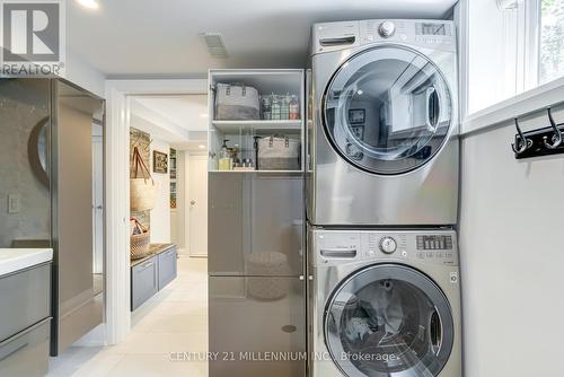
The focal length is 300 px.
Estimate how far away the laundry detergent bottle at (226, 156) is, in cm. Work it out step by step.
Endpoints: (225, 139), (225, 170)
Actual size ≈ 21.2 cm
Size in pixels = 170 - 139 = 31 px
Depth = focal length · actual size / size in pixels = 300 · 21.2 / 31 = 205.2 cm
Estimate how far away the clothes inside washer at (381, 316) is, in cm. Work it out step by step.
Endpoints: (375, 281), (380, 343)
Actual size ≈ 33.1 cm
Size in pixels = √((380 - 375)² + (343 - 281)²) = 62 px
Depth = focal length · actual size / size in pixels = 300 · 33.1 / 62 = 160.2 cm
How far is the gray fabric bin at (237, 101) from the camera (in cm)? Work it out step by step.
Endpoints: (213, 102), (260, 102)
Actual size ≈ 30.3 cm
Size in pixels = 260 - 213 = 47 px
Depth = focal length · actual size / size in pixels = 300 · 30.3 / 47 = 193.4 cm
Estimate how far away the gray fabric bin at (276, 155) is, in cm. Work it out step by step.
Endpoints: (256, 154), (301, 154)
Actual size ≈ 29.5 cm
Size in pixels = 301 - 256 = 45 px
Depth = focal length · actual size / size in pixels = 300 · 29.5 / 45 = 196.7 cm
